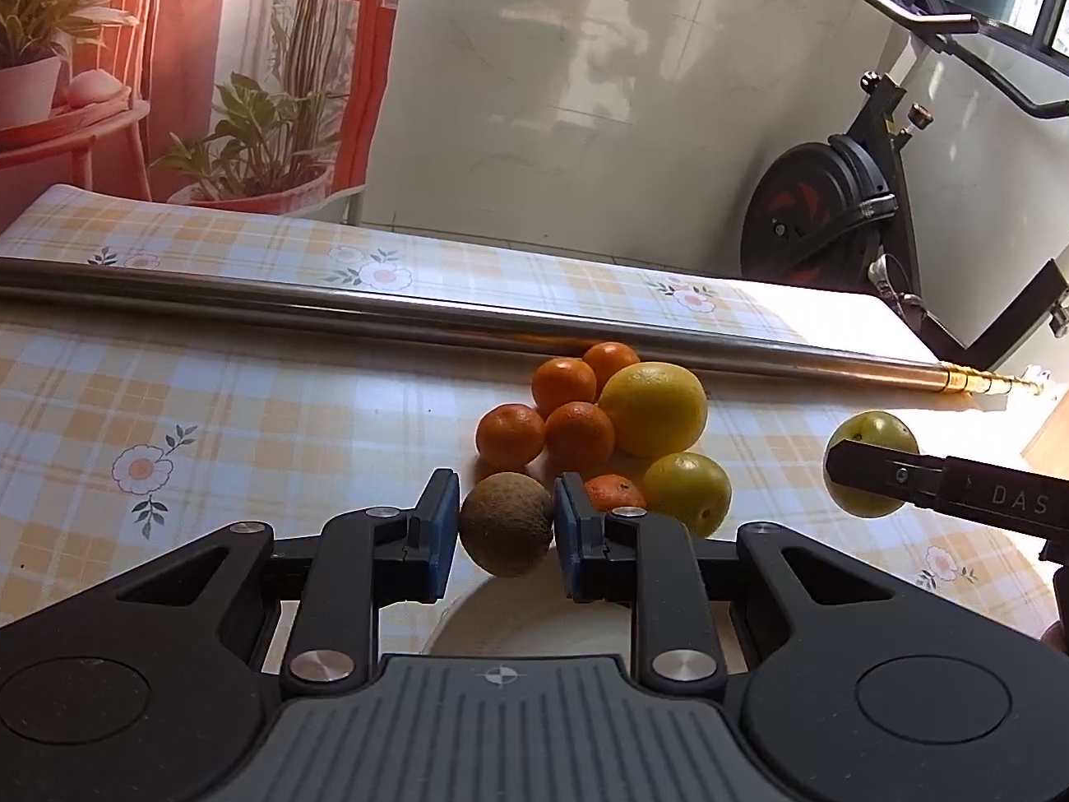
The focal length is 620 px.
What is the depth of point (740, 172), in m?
1.55
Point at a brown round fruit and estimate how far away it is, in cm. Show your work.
Location: (506, 512)
Edges: (506, 472), (506, 577)
Size in pixels = 577 - 472 = 105 px
Physical size ≈ 2.5 cm
Depth = focal length * physical size / size in pixels = 620 * 2.5 / 105 = 14.8 cm
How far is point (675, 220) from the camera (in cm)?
163.2
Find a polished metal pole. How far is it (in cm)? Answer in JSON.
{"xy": [306, 308], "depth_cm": 35.2}
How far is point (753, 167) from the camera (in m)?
1.54
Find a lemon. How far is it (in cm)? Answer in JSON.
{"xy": [653, 405], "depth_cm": 32.2}
